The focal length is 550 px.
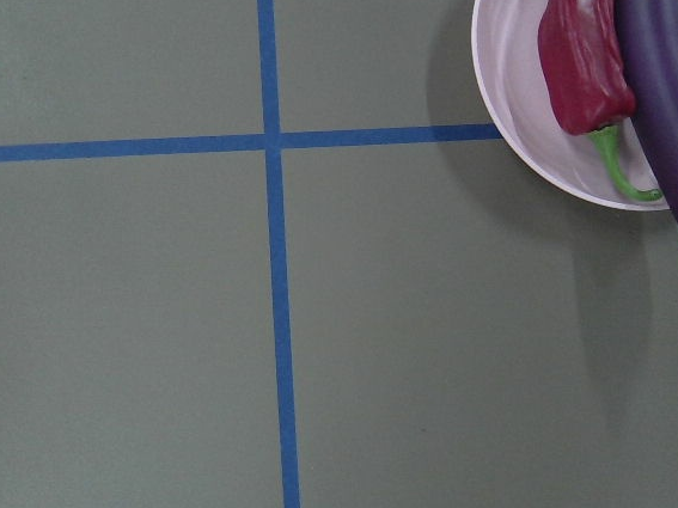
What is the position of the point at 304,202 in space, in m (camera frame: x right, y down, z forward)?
(-0.022, -0.032, 0.346)

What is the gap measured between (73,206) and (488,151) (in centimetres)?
26.0

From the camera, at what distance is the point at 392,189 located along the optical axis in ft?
1.137

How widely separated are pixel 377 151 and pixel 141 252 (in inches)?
6.28

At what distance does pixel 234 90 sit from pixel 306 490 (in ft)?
0.829

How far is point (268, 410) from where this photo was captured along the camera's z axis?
343 mm

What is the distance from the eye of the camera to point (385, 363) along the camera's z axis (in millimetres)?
345

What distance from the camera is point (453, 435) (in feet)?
1.131

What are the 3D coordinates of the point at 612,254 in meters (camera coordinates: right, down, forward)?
(0.170, 0.000, 0.347)

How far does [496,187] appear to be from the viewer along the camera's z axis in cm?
34.7

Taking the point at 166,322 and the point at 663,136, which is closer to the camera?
the point at 663,136

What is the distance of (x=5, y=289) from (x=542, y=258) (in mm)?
334

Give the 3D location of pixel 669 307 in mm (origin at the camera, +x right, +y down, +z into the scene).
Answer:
(205, 34, 347)

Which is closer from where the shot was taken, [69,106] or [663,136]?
[663,136]

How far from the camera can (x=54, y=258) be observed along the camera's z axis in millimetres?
342

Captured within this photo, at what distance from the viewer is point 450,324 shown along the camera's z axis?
0.346 metres

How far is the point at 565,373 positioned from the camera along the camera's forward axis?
0.346m

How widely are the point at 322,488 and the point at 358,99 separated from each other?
9.54 inches

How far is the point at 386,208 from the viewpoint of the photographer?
346mm

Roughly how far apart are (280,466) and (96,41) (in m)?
0.289

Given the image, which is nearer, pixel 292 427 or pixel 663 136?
pixel 663 136
